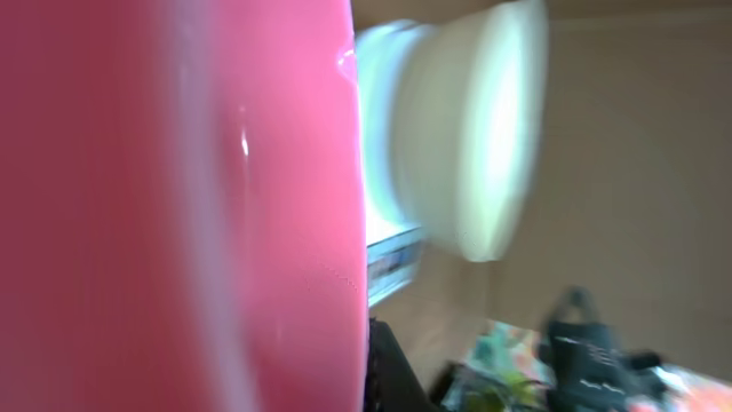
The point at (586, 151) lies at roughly 34 in from the camera.
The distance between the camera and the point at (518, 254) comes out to 39 in.
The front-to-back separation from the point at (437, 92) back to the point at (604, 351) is 8 in.
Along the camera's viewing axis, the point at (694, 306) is 32 in out.
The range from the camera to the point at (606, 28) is 31 in.
